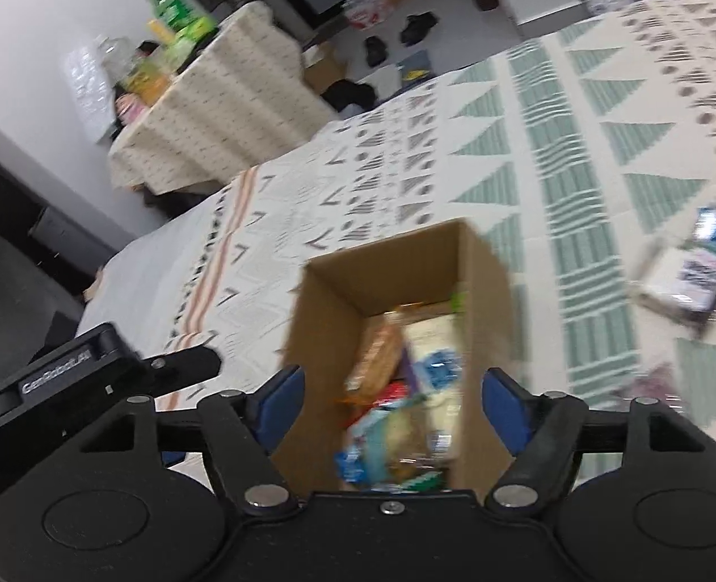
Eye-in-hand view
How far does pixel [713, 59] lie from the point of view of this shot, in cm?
About 27.9 cm.
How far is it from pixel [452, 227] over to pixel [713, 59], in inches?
About 14.7 in.
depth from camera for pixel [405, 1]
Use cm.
About 210.0 cm.
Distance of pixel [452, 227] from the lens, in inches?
About 11.1 in.
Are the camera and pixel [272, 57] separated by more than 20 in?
Yes.
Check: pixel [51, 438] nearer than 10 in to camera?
Yes.
